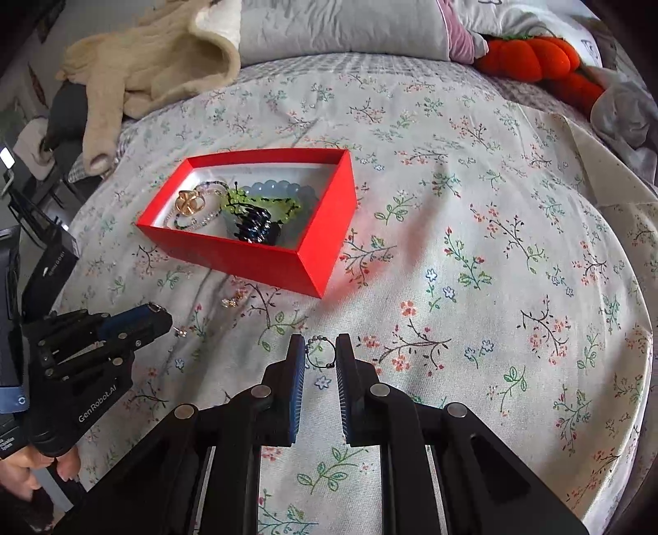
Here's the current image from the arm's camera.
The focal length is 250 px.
**What's the distance from my viewpoint to point (270, 133)? Give it in centimetres.**
34.3 centimetres

**Measure how far point (507, 182) and point (270, 133) are from each other. Give it in centimetres.**
33.4 centimetres

**Determine whether point (383, 280) is positioned farther from the camera than point (311, 249).**
Yes

**What's the depth of point (378, 140) in this frame? Give it in centimetres.**
26.9 centimetres

**Find the depth of point (507, 182). Give it in centimetres.**
19.7 centimetres

**Depth reading at point (265, 288)? Give it in centimetres.**
18.6 centimetres

**If I'm looking through this camera, how far away is point (281, 490)? Give it in centimetres.**
10.8 centimetres

